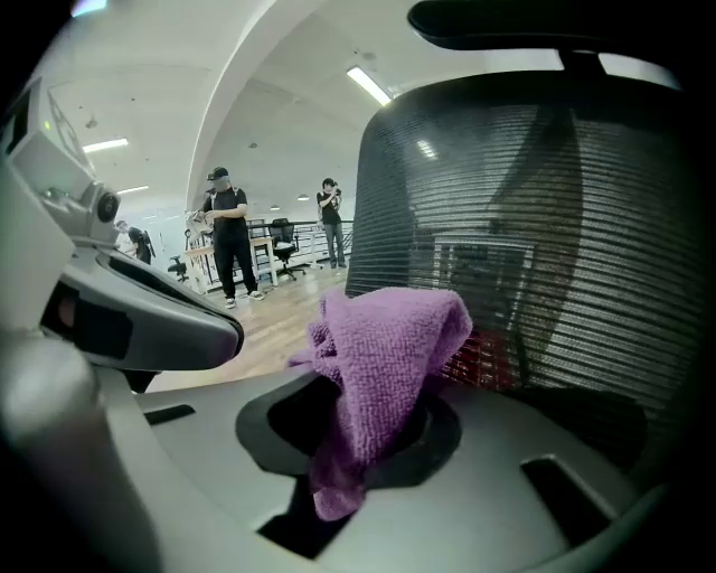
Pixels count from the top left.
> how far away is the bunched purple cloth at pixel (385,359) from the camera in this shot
6.3 cm
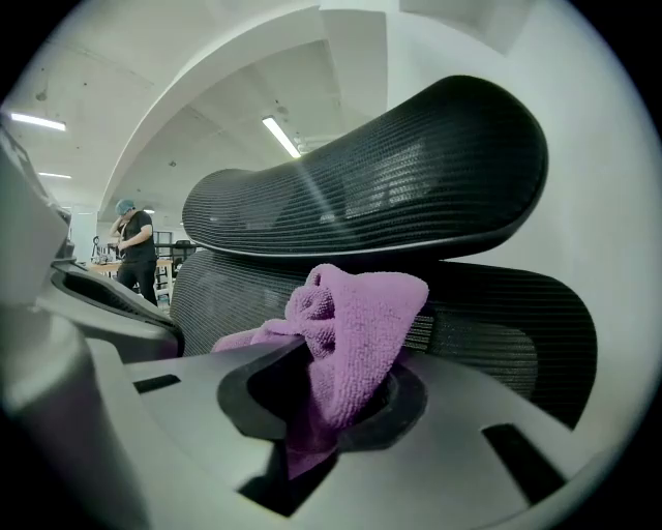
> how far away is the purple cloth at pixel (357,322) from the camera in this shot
6.5 cm
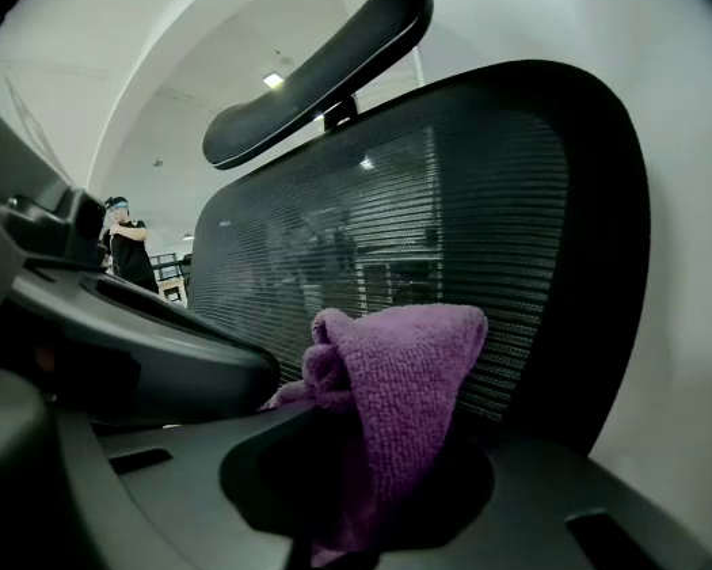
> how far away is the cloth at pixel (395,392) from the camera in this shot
5.8 cm
